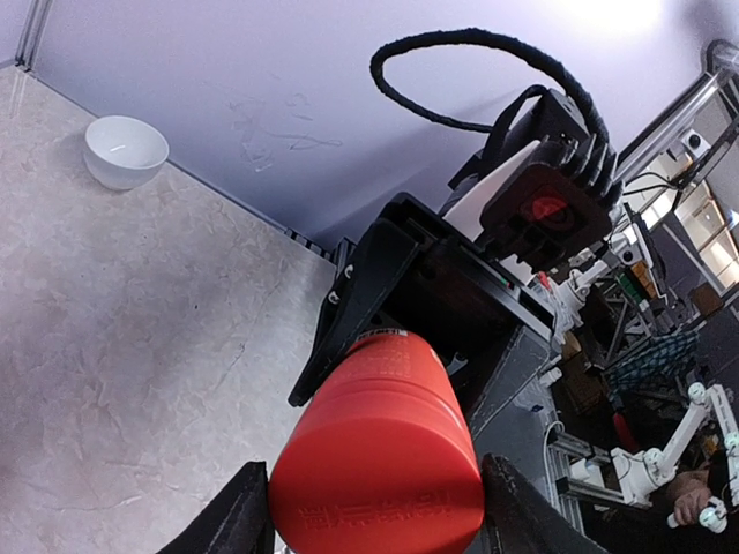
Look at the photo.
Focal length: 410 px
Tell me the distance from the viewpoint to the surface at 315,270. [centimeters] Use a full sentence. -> Relative to the camera, the surface at 315,270 sits at a depth of 63.2 cm.
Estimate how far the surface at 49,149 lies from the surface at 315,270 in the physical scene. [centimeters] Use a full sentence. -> The direct distance between the surface at 315,270 and the surface at 49,149 works out to 44.5 cm.
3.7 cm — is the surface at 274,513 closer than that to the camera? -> No
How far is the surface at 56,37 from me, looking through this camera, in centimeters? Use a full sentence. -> Looking through the camera, the surface at 56,37 is about 49.1 cm away.
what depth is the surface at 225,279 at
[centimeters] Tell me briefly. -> The surface at 225,279 is at a depth of 49.7 cm.
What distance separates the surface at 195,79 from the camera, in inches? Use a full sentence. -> The camera is separated from the surface at 195,79 by 22.2 in.
